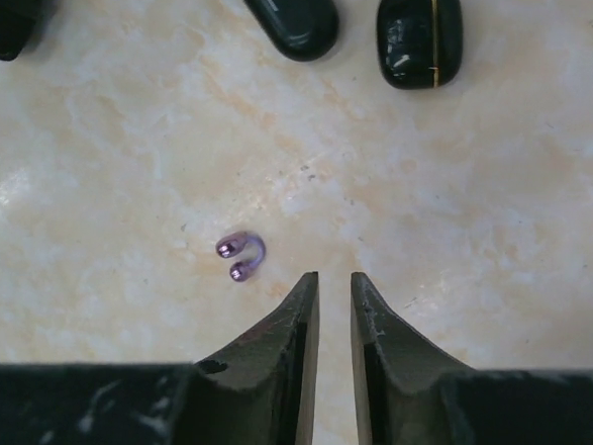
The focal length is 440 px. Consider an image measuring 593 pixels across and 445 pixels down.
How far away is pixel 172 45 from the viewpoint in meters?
0.269

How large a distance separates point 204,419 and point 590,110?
25.8 centimetres

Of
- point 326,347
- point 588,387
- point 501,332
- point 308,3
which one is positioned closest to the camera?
point 588,387

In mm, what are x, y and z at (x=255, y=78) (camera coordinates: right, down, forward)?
(-23, -84, 260)

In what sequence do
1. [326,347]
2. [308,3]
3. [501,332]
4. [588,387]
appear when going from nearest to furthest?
[588,387] → [308,3] → [501,332] → [326,347]

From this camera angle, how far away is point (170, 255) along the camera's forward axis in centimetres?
29.0

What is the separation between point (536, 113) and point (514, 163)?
2.9cm

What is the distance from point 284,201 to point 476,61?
0.135 m

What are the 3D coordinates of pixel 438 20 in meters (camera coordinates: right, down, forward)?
(0.071, -0.100, 0.210)

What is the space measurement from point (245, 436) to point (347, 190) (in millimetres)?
214

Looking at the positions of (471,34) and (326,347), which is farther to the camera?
(326,347)

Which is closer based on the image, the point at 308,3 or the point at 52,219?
the point at 308,3

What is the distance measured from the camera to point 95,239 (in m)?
0.301

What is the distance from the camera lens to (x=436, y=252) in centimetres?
24.9

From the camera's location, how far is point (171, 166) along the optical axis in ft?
0.921

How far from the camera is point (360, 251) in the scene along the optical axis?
26.0 cm

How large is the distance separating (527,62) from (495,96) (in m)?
0.024

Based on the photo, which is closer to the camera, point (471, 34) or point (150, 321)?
point (471, 34)

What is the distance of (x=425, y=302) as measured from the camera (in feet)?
0.837

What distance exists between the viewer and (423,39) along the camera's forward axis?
21.2cm

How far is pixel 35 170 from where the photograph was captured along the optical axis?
304mm

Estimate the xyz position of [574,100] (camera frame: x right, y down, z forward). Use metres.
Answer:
(0.150, -0.066, 0.220)

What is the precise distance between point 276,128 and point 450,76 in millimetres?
103
